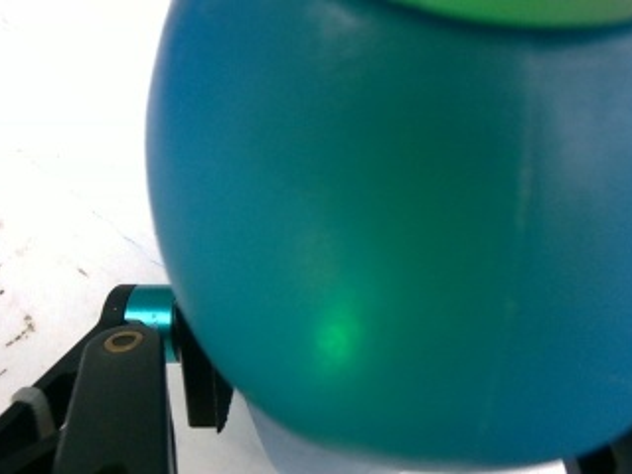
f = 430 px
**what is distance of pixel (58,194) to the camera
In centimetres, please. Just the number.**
21.8

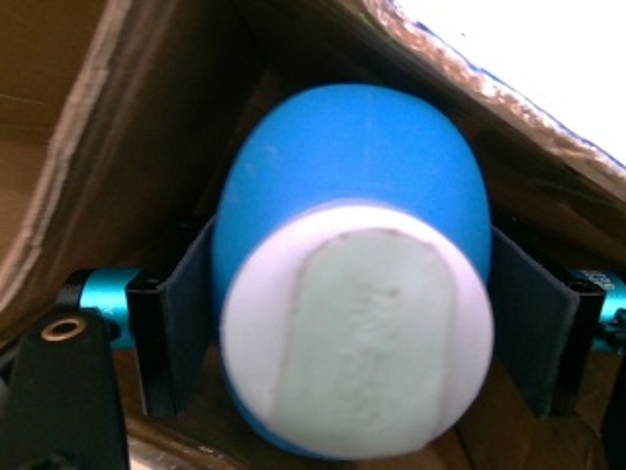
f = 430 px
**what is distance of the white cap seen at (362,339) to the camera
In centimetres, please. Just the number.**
6.4

